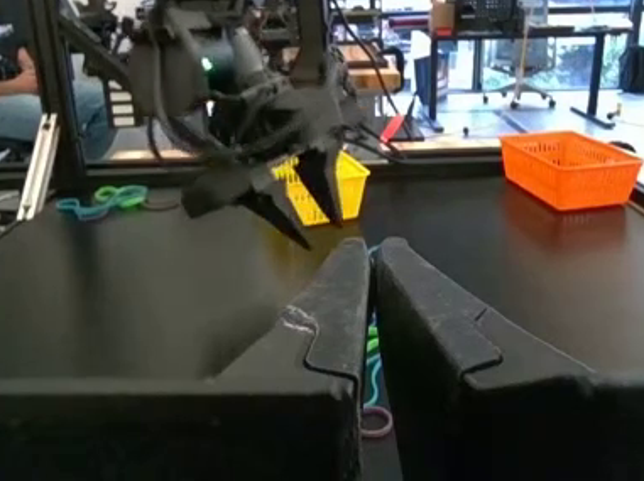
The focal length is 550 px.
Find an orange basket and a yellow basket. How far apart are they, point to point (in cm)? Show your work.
Orange basket: pixel (575, 171), depth: about 62.2 cm
Yellow basket: pixel (354, 174), depth: about 62.9 cm
Gap in the image plane: about 25.1 cm
Depth gap = 62.9 - 62.2 = 0.7 cm
Straight-line distance = sqrt(gap in the image plane^2 + depth gap^2) = sqrt(25.1^2 + 0.7^2) = 25.1 cm
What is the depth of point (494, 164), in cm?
78.5
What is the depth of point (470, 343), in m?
0.066
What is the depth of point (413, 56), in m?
3.627
